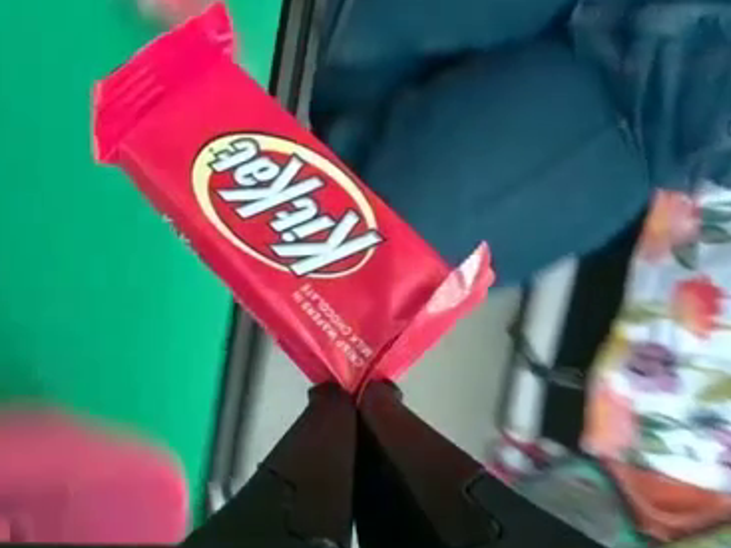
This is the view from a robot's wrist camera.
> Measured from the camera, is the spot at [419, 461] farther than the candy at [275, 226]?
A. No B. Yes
A.
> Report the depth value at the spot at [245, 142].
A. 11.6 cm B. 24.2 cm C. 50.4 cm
A.
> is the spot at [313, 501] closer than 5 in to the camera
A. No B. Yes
B.
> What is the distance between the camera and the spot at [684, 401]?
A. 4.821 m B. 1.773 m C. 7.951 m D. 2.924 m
B.
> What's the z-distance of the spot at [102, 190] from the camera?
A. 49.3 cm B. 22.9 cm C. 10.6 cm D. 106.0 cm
B.
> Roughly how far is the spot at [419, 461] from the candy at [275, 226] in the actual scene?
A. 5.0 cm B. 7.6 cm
A.
